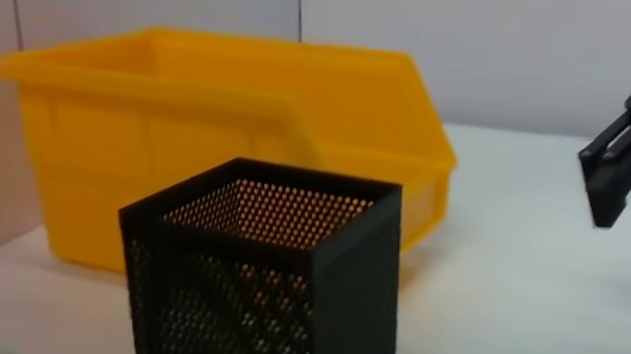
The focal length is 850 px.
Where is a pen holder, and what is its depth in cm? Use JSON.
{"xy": [262, 264], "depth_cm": 26.4}
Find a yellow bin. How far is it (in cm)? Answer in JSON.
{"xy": [137, 113], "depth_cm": 43.6}
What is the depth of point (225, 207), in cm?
33.4
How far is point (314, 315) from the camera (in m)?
0.266
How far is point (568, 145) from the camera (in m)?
0.790
